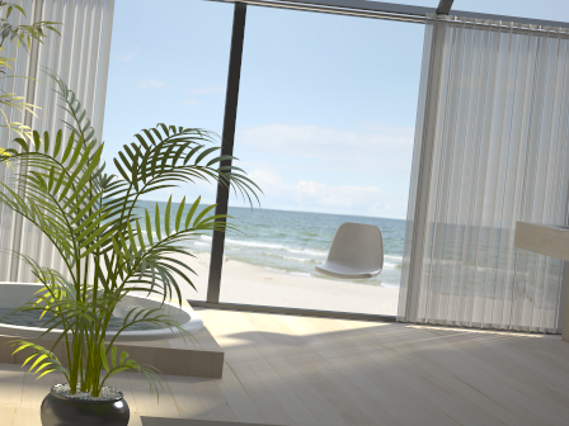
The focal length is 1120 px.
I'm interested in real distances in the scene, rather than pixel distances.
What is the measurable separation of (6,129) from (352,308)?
37.8 feet

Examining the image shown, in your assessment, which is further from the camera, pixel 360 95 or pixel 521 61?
pixel 360 95

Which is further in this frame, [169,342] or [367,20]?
[367,20]

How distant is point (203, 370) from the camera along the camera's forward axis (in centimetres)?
532

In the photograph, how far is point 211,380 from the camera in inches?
207

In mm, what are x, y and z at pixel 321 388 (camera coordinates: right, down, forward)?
(171, 825, 5379)

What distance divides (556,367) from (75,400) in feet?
12.5

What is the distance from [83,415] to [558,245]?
4170mm

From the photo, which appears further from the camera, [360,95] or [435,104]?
[360,95]

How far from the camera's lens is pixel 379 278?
1800 centimetres

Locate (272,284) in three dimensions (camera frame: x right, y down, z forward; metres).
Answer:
(-0.20, 1.13, 17.99)

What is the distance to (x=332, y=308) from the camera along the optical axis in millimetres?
18031

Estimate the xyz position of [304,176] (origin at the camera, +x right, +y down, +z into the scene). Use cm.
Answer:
(30, -58, 1791)

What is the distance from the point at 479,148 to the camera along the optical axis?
7672 millimetres

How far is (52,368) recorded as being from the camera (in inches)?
143

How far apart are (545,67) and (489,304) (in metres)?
1.64

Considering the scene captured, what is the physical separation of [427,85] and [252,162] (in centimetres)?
1038

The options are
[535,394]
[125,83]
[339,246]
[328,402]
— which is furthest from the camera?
[125,83]

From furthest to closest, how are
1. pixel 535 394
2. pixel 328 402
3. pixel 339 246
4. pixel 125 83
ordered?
1. pixel 125 83
2. pixel 339 246
3. pixel 535 394
4. pixel 328 402

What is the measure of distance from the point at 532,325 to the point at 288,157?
10241mm

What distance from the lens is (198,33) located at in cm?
1760

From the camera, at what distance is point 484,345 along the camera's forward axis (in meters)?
7.23

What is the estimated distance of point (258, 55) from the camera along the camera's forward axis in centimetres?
1774
